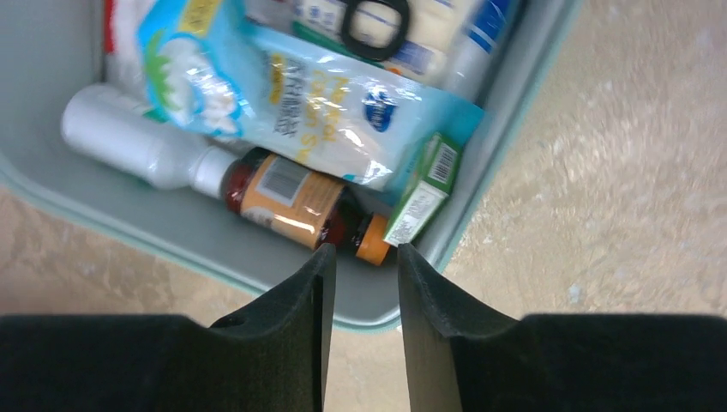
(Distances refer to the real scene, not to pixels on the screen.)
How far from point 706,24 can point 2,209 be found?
1.724ft

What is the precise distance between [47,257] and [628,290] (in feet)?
1.58

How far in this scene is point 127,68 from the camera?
0.23m

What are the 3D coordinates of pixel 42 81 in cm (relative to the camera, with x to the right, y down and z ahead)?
(-18.8, -7.5, 21.1)

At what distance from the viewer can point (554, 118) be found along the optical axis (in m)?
0.21

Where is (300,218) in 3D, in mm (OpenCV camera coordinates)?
(-39, 3, 208)

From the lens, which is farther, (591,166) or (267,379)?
(591,166)

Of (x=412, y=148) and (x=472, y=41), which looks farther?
(x=412, y=148)

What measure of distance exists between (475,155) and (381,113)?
0.174 ft

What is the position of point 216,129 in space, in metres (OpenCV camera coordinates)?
(-0.083, -0.045, 0.201)

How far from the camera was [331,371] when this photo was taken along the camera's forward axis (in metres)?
0.33

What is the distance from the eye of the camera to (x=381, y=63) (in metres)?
0.17

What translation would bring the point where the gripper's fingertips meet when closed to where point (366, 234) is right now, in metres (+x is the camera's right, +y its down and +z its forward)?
(-0.001, -0.003, 0.059)

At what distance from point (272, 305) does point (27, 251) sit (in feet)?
1.31

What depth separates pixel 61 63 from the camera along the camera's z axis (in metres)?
0.22

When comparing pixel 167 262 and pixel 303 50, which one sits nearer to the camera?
pixel 303 50

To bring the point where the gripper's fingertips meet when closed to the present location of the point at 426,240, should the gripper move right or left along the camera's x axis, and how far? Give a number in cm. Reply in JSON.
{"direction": "right", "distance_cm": 2.9}

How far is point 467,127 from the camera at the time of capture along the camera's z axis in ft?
0.58

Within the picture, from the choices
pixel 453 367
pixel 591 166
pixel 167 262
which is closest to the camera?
pixel 453 367

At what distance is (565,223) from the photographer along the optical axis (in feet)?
0.76

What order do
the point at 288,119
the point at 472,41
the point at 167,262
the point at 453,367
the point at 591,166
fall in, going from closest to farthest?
the point at 453,367 → the point at 472,41 → the point at 288,119 → the point at 591,166 → the point at 167,262

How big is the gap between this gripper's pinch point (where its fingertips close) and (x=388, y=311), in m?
0.05

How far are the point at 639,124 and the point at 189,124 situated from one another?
0.812 ft

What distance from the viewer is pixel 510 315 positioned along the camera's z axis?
0.27 m

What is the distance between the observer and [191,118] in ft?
0.66

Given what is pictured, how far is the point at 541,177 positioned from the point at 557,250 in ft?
0.17

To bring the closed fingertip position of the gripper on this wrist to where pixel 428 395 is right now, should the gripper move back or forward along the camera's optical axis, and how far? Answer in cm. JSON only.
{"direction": "back", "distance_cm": 7.4}
